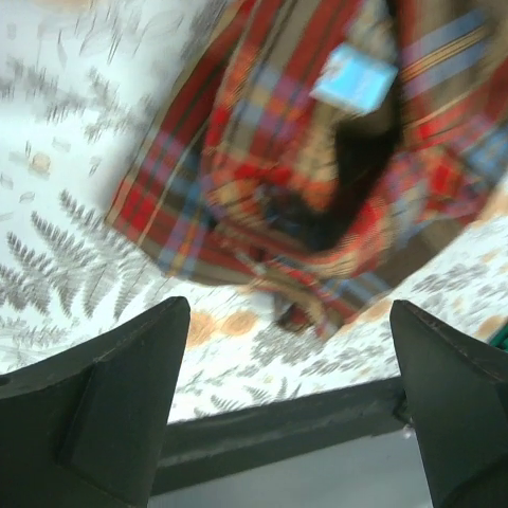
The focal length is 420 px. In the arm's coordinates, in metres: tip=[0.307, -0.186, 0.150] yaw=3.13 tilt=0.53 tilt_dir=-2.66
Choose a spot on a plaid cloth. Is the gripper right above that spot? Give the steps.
Plaid cloth: at (238, 148)
Where the gripper would land: (224, 219)
Offset right in the image ≈ 0.008 m
Offset up in the image ≈ 0.036 m
Image right, in the arm's axes = (cos(yaw), sin(yaw)) = (cos(3.13), sin(3.13)) = (-1.000, 0.012)
Image up, in the arm's axes = (-sin(yaw), cos(yaw)) = (-0.012, -1.000)
Move = offset right × image right + offset up × image up = 0.008 × (-1.000, 0.012) + 0.036 × (-0.012, -1.000) = (-0.008, -0.036) m
Target = tip + move = (0.307, -0.186) + (-0.008, -0.036) = (0.299, -0.222) m
Distance to move = √((-0.008)² + (-0.036)²) = 0.037 m
Lined up (within 0.02 m)? 0.037 ≥ 0.02, so no
